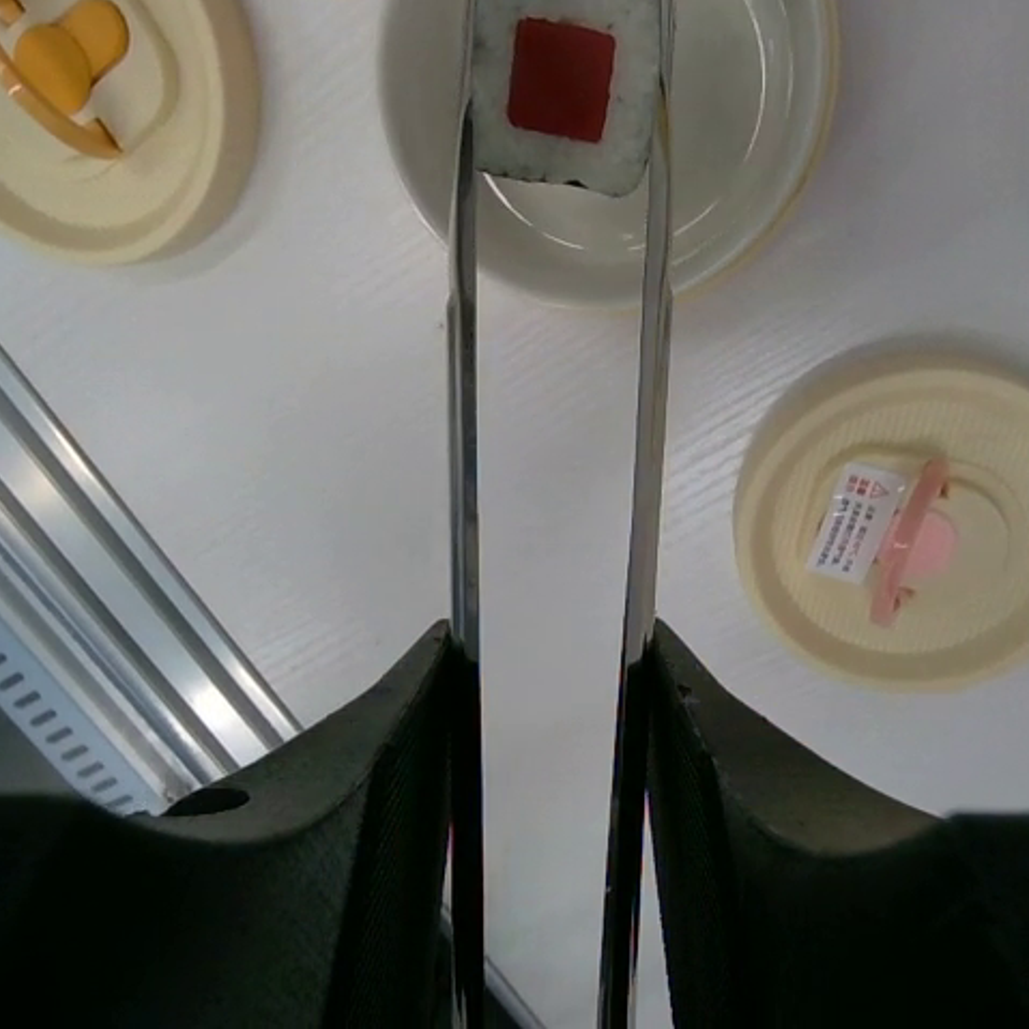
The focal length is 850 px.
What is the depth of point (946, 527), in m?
0.267
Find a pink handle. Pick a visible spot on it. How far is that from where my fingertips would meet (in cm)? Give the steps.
Where the fingertips would meet: pixel (550, 635), depth ≈ 14.9 cm
Pink handle: pixel (899, 544), depth ≈ 26.6 cm
Forward = object depth - fingertip depth = 26.6 - 14.9 = 11.7 cm
Right of the fingertips ≈ 10.8 cm
Down from the fingertips ≈ -1.3 cm
Straight-line distance = √(forward² + right² + down²) = √(11.7² + 10.8² + (-1.3)²) = 16.0 cm
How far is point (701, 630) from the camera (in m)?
0.318
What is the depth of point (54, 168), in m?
0.272
